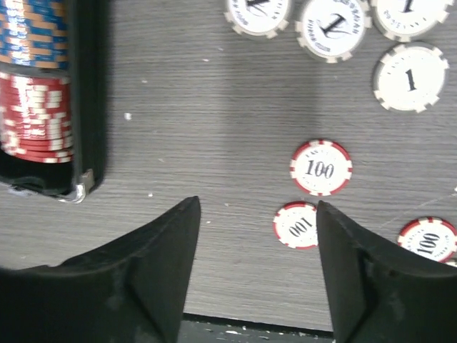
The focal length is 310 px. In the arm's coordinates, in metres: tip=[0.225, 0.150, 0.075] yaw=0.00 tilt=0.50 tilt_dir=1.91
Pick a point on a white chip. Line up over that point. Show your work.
White chip: pixel (295, 229)
Where the gripper would land: (275, 159)
Offset right in the picture: about 0.016 m
Offset up in the picture: about -0.053 m
Picture right, in the arm's axes = (cos(yaw), sin(yaw)) = (cos(0.00), sin(0.00)) = (1.000, 0.000)
Picture up, in the arm's axes = (-sin(yaw), cos(yaw)) = (0.000, 1.000)
Move = offset right * picture right + offset up * picture up = 0.016 * (1.000, 0.000) + (-0.053) * (0.000, 1.000) = (0.016, -0.053) m
Goal = tip + move = (0.225, 0.150) + (0.016, -0.053) = (0.241, 0.097) m
Length of the move = sqrt(0.016^2 + (-0.053)^2) = 0.055 m
Lined up already (within 0.02 m)? 0.055 >= 0.02, so no
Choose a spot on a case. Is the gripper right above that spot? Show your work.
Case: pixel (63, 181)
Where the gripper would land: (275, 159)
Offset right in the picture: about -0.139 m
Offset up in the picture: about -0.013 m
Picture right, in the arm's axes = (cos(yaw), sin(yaw)) = (cos(0.00), sin(0.00)) = (1.000, 0.000)
Picture up, in the arm's axes = (-sin(yaw), cos(yaw)) = (0.000, 1.000)
Move = offset right * picture right + offset up * picture up = -0.139 * (1.000, 0.000) + (-0.013) * (0.000, 1.000) = (-0.139, -0.013) m
Goal = tip + move = (0.225, 0.150) + (-0.139, -0.013) = (0.086, 0.137) m
Length of the move = sqrt((-0.139)^2 + (-0.013)^2) = 0.140 m
Lined up (within 0.02 m)? 0.140 >= 0.02, so no
